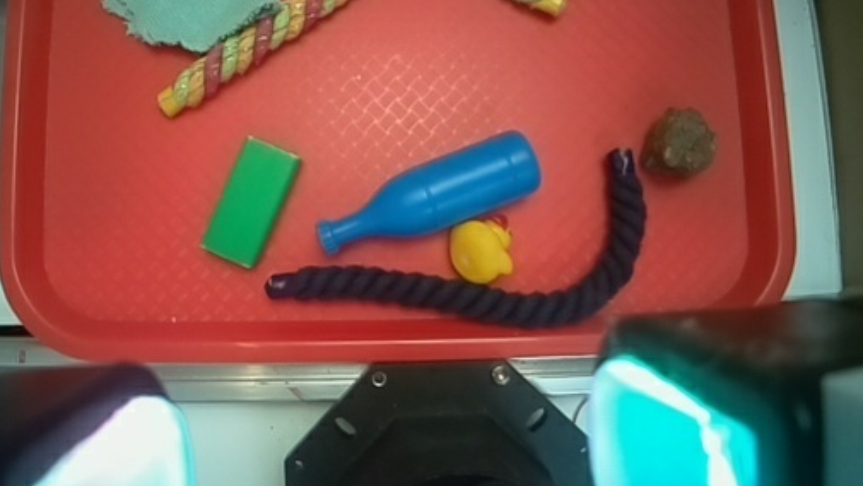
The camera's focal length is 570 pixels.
Q: To crop the green block located at (253, 204) out of this picture while leaving the yellow duck in, which edge, left or right, should the crop come from?
A: left
Q: From the camera's view, to catch the yellow duck before it topples sideways into the green block located at (253, 204), put the support on its left or right side?
A: left
